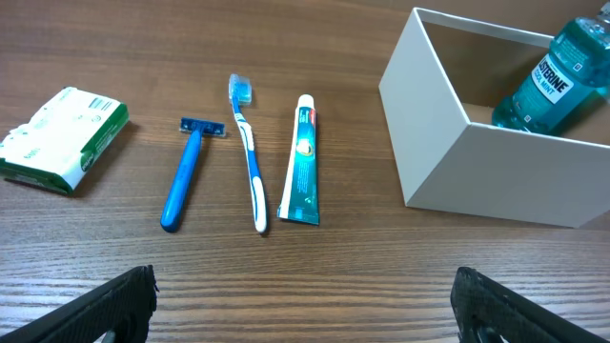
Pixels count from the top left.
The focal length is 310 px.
* **TCP to the blue toothbrush @ (240,89) along tool axis:** 26.6 cm.
* **closer_to_gripper the teal mouthwash bottle @ (570,71) vs the green packet @ (51,149):** The green packet.
* **required lateral move for the blue toothbrush @ (240,89):** Left.
* **the toothpaste tube @ (297,210) forward distance from tips along the gripper's axis:** 14.3 cm.
* **wrist-cam vertical offset from the gripper's centerline to the blue toothbrush @ (240,89):** Up 0.6 cm.
